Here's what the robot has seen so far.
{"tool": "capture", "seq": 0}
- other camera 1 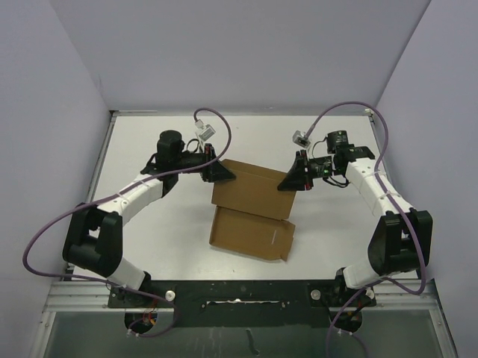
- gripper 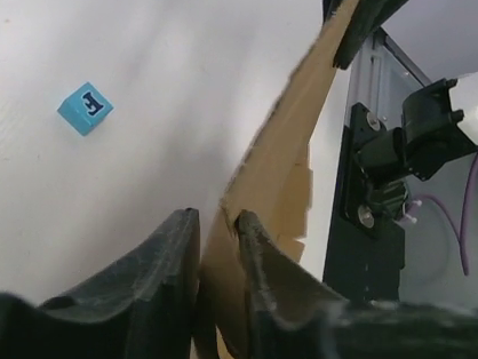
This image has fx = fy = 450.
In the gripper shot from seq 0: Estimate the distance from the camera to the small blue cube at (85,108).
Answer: 34.4 centimetres
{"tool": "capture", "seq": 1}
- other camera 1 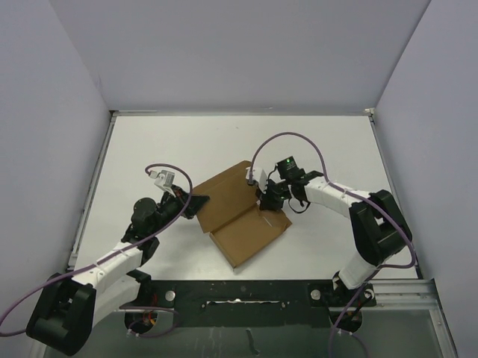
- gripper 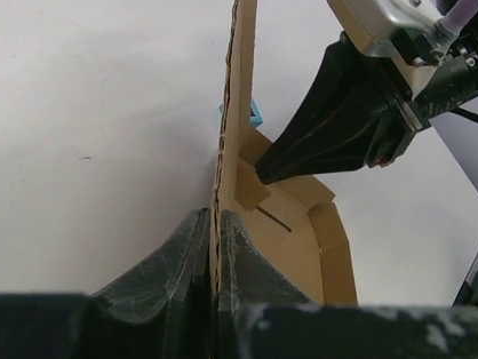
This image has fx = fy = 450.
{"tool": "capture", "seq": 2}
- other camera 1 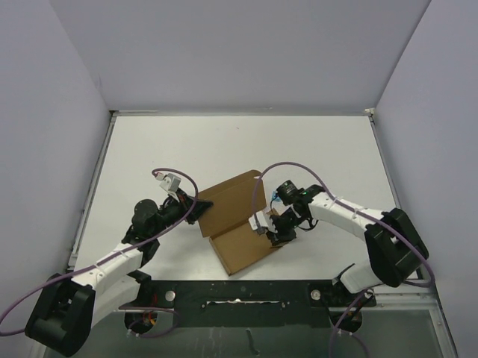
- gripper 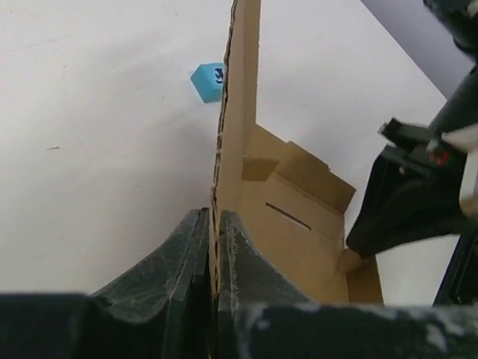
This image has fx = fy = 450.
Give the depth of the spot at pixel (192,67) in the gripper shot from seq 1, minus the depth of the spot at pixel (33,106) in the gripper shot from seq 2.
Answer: 12.0 centimetres
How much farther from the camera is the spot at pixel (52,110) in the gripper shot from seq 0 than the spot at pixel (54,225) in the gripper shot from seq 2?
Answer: 7.4 centimetres
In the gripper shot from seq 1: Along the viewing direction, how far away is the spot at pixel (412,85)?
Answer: 25.4 centimetres
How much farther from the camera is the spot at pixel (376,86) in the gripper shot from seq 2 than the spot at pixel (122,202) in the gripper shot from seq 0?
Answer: 23.9 centimetres
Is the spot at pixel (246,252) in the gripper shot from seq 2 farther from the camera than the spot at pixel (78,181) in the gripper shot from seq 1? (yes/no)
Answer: no
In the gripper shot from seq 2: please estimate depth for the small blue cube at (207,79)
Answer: 39.1 centimetres
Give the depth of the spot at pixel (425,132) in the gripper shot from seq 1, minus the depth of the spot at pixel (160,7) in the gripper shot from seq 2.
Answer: 27.2 centimetres
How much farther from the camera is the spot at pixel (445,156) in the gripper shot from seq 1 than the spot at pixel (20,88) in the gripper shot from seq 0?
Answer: 37.1 centimetres
